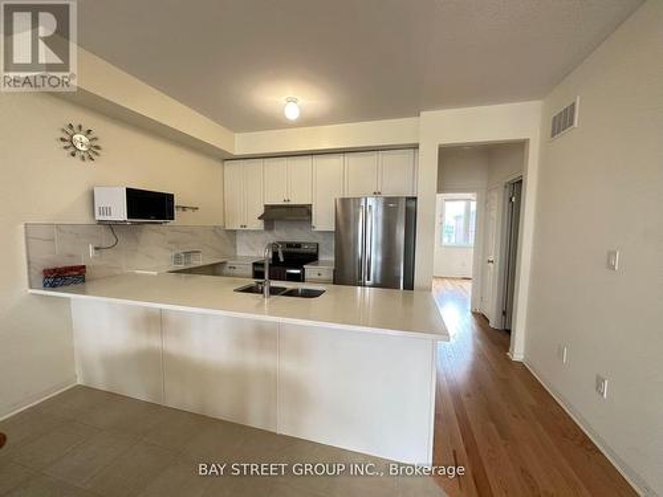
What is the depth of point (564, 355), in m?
2.262
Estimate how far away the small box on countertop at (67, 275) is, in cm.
226.4
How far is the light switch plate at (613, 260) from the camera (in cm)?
172.3
